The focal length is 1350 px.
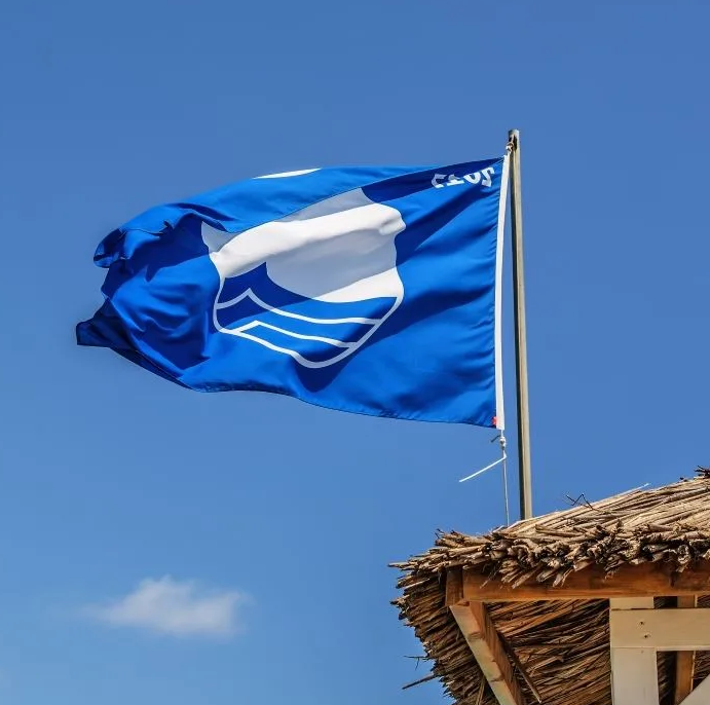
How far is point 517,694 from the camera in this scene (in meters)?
6.48

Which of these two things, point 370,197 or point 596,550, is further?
point 370,197

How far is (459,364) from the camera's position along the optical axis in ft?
24.8

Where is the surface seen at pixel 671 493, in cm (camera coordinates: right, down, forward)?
(155, 69, 660)

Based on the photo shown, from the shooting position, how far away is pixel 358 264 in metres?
8.18

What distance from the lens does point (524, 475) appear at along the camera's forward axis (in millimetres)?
6905

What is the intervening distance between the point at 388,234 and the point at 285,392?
4.29 feet

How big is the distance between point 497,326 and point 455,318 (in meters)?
0.25

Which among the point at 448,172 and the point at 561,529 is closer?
the point at 561,529

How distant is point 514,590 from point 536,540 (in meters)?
0.25

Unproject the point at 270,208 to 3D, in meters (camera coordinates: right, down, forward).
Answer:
(-0.53, -0.90, 8.41)

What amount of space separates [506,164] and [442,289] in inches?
34.4

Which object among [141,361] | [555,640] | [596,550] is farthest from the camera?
[141,361]

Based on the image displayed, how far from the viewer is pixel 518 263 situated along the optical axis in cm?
771

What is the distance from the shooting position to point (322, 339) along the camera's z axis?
7.74 meters

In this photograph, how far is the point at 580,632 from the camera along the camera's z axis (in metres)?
6.51

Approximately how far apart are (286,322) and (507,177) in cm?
160

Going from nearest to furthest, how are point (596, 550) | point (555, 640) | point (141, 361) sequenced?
point (596, 550) < point (555, 640) < point (141, 361)

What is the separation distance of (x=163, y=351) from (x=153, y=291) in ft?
1.37

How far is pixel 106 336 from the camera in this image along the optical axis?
308 inches

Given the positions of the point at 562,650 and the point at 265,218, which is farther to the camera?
the point at 265,218

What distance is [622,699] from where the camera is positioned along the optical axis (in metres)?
5.78

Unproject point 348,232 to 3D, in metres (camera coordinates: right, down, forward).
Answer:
(-0.04, -0.74, 8.28)
